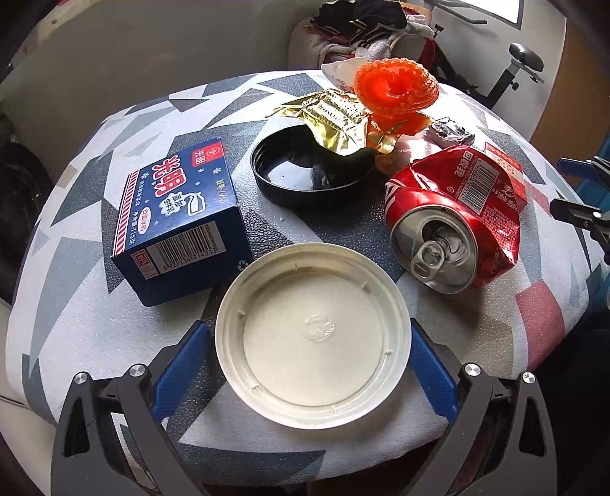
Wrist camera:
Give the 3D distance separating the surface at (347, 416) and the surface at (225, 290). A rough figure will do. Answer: 4 inches.
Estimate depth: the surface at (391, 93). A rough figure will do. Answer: 5 inches.
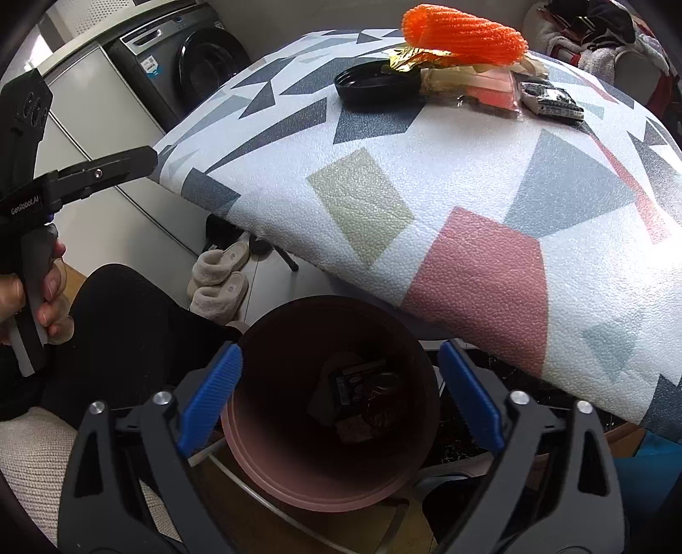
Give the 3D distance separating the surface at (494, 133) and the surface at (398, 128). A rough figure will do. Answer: 3 inches.
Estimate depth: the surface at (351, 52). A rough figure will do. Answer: 13 inches.
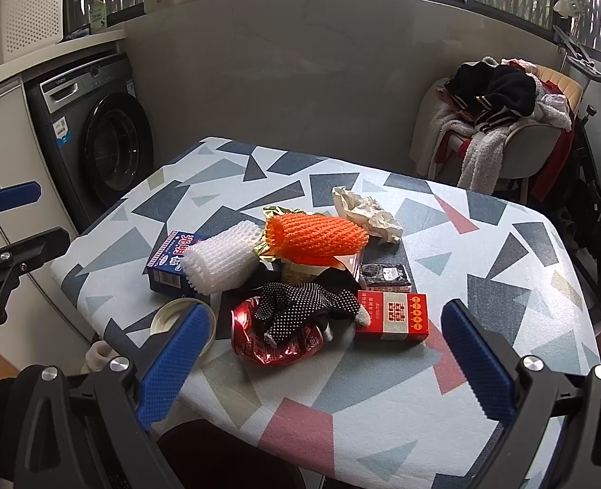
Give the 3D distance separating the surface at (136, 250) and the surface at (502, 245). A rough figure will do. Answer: 26 inches.
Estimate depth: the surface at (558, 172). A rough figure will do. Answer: 30 inches.
